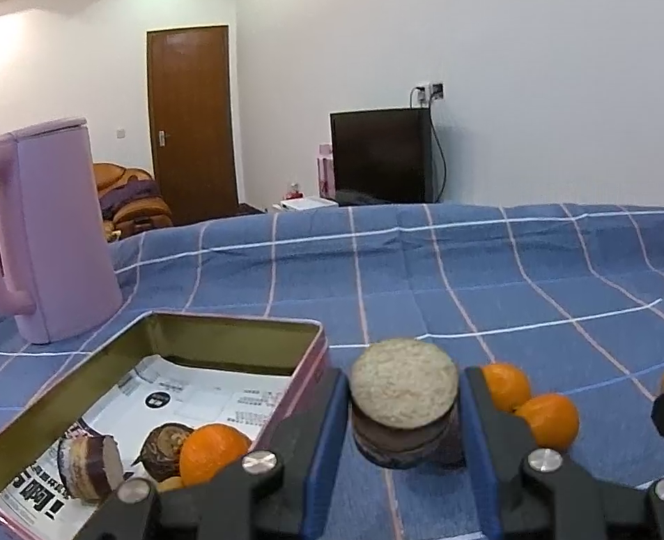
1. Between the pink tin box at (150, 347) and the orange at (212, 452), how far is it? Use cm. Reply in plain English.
About 16.9 cm apart.
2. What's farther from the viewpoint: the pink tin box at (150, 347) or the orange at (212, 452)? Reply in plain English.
That's the pink tin box.
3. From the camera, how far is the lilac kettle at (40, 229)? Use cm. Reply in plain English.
It's about 34.8 cm away.
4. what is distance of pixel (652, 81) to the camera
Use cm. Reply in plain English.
I'd estimate 84.9 cm.
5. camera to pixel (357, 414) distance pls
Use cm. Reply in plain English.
11.8 cm.
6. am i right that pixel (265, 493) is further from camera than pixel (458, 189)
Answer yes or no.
No
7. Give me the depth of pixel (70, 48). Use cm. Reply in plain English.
The depth is 321.7 cm.
